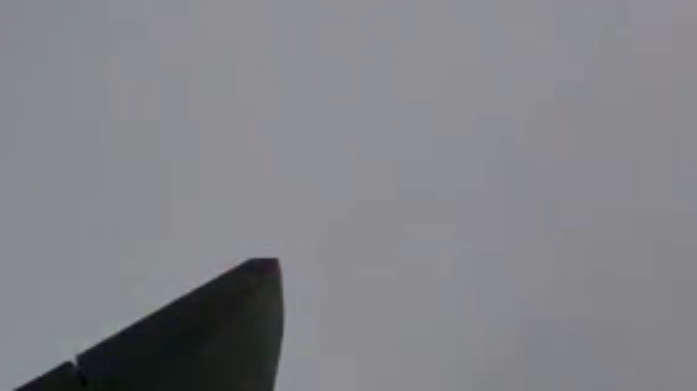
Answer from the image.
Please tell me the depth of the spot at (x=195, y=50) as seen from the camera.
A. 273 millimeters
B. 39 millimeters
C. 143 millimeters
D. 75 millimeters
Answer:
A. 273 millimeters
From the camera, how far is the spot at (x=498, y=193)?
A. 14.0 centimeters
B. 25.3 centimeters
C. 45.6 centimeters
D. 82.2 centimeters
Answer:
B. 25.3 centimeters
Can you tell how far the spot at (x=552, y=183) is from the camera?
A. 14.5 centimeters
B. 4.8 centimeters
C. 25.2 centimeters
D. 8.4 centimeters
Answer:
C. 25.2 centimeters
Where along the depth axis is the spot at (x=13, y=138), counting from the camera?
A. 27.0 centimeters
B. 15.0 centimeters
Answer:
A. 27.0 centimeters
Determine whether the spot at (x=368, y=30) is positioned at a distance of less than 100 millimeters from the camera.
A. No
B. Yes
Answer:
A. No
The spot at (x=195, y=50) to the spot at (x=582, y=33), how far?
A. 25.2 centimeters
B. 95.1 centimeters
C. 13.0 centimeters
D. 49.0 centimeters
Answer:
C. 13.0 centimeters
